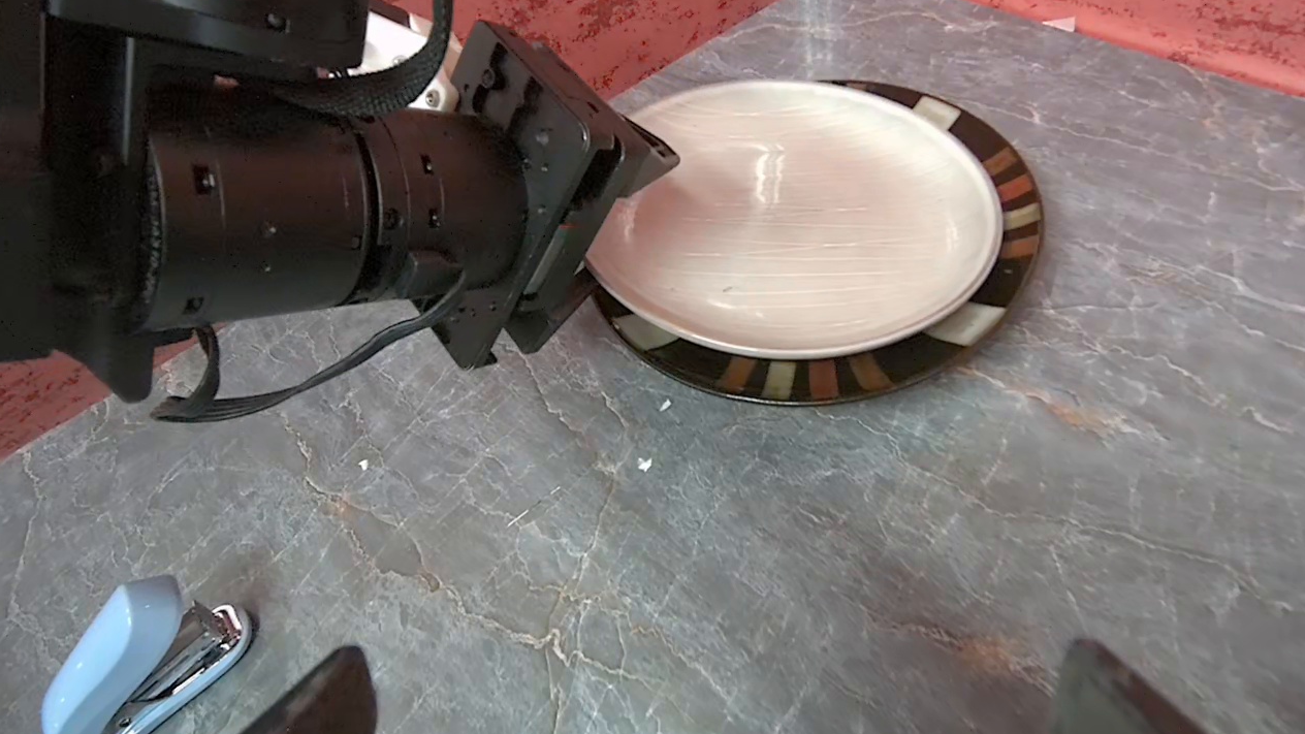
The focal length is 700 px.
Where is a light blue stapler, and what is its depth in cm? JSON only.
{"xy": [153, 648], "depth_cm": 24.3}
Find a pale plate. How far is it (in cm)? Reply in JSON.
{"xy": [821, 226], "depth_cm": 35.4}
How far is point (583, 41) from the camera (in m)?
0.54
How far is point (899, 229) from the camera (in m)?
0.34
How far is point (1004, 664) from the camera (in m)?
0.22
